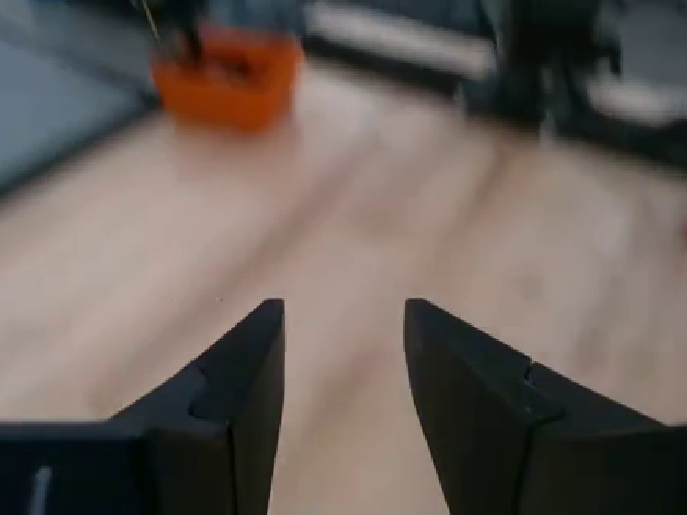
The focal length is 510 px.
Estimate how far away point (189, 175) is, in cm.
55.4
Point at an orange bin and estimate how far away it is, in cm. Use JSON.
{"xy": [229, 91], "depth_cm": 55.3}
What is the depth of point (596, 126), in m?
0.579
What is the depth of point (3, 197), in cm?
52.1
